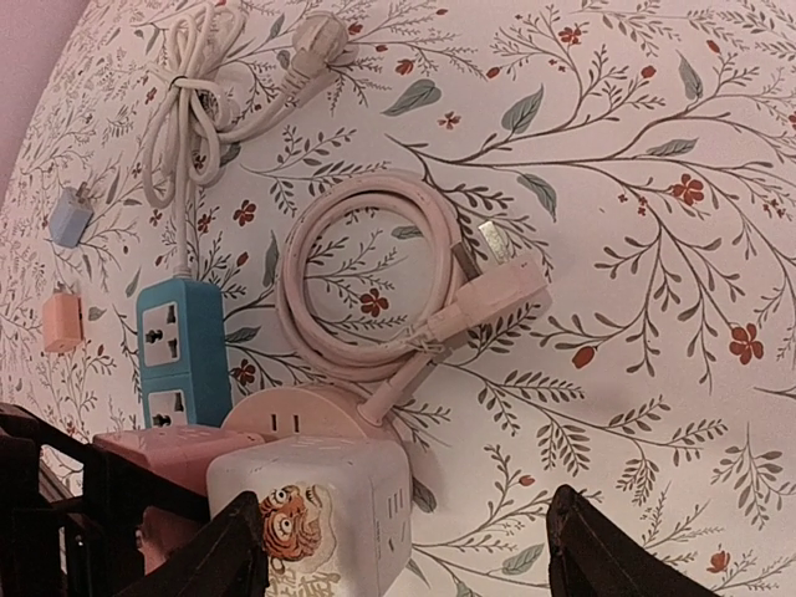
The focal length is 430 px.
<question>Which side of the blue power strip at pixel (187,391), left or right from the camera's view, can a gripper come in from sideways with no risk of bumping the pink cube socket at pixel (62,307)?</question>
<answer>right</answer>
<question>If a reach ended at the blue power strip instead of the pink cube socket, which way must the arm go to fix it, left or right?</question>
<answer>left</answer>
